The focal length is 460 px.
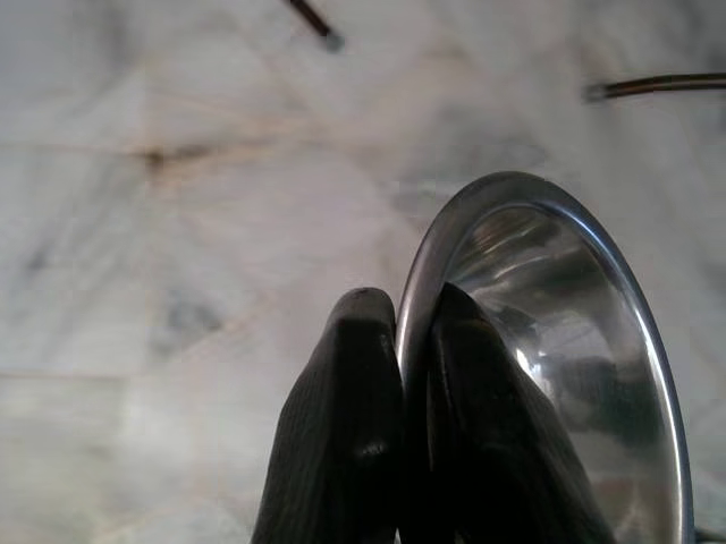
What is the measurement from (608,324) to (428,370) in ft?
0.36

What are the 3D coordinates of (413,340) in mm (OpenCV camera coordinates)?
(7, 11, 76)

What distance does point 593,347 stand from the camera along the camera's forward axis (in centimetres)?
15.8

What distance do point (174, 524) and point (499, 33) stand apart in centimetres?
92.7

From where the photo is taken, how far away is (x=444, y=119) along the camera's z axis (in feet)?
2.57

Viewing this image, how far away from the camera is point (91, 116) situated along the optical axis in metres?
0.76

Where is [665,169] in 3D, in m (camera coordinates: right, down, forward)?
(0.513, -0.177, 0.802)

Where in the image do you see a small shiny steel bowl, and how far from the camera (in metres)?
[566,353], 0.157 metres

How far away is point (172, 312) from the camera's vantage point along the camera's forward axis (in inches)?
26.46

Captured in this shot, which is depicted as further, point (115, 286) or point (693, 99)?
point (693, 99)

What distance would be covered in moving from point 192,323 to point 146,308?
2.66 inches

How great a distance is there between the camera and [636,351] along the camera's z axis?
0.16 meters

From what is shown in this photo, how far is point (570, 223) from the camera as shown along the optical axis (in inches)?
5.47

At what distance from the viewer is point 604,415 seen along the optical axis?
155 millimetres

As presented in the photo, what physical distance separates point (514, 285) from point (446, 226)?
0.07m

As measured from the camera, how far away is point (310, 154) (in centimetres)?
76.6

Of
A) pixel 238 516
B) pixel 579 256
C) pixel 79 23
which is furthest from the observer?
pixel 79 23
